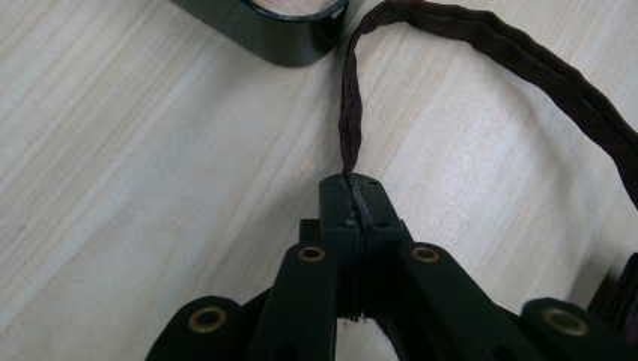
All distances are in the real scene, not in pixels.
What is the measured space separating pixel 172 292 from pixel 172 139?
0.051 meters

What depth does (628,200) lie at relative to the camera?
124 mm

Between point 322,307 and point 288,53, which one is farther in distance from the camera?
point 288,53

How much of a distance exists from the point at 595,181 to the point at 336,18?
0.379ft

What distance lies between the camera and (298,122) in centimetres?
11.6

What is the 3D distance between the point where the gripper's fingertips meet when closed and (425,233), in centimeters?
3.1

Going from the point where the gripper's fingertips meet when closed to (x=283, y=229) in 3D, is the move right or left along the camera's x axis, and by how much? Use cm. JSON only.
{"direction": "left", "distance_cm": 2.2}

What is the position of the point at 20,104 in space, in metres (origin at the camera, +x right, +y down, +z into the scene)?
(-0.100, -0.025, 0.108)

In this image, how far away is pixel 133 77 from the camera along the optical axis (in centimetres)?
11.3

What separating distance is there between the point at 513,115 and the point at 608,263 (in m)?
0.066

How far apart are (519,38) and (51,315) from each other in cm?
18.1

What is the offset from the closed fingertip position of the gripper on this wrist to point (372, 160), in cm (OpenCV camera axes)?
(0.9, -1.4, 0.5)

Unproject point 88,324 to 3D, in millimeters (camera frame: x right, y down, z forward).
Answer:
(-73, 46, 103)

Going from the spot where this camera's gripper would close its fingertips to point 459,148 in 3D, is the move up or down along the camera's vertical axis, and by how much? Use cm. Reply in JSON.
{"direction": "up", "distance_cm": 1.8}

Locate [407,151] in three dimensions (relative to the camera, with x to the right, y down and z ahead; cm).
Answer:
(3.3, -1.0, 11.9)

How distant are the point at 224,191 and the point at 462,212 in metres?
0.085

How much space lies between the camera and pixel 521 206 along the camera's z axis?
120mm

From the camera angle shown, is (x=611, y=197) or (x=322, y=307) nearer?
(x=322, y=307)

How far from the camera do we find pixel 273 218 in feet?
0.366

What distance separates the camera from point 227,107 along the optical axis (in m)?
0.114

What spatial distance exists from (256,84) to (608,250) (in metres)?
0.144

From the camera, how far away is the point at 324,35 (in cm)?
10.1

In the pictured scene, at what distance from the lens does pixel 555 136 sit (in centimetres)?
12.5

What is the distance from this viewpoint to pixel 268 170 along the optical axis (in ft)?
0.371
